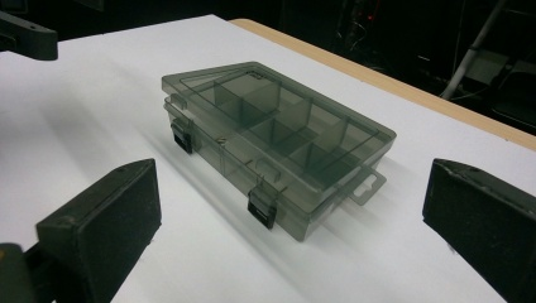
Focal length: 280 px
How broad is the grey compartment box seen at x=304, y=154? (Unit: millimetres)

206 mm.

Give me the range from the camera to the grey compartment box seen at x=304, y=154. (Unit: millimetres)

243 mm.

